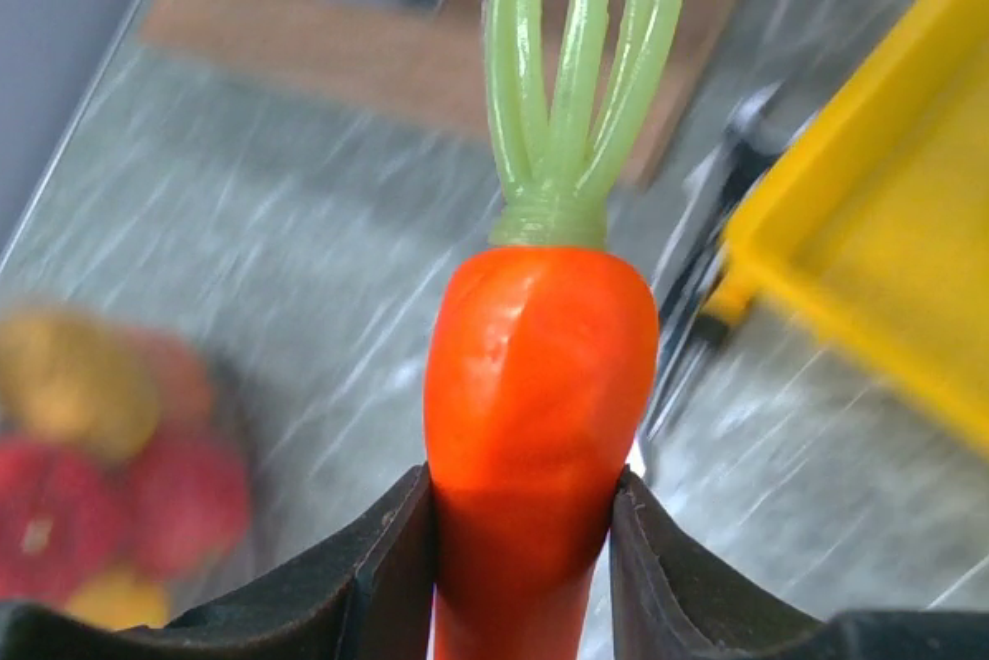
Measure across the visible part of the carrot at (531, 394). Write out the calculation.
Real size: about 3.9 cm
Edges: (426, 388), (644, 402)
Size in the image = sqrt((644 - 426)^2 + (402 - 388)^2) = 218 px
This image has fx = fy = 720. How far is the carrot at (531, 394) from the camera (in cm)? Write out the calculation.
Distance = focal length * real size / size in the image = 720 * 3.9 / 218 = 12.9 cm
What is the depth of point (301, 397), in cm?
42.3
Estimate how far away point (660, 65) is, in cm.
12.9
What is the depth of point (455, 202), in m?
0.414
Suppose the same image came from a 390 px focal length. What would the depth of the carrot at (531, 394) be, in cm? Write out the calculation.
Distance = focal length * real size / size in the image = 390 * 3.9 / 218 = 7.0 cm
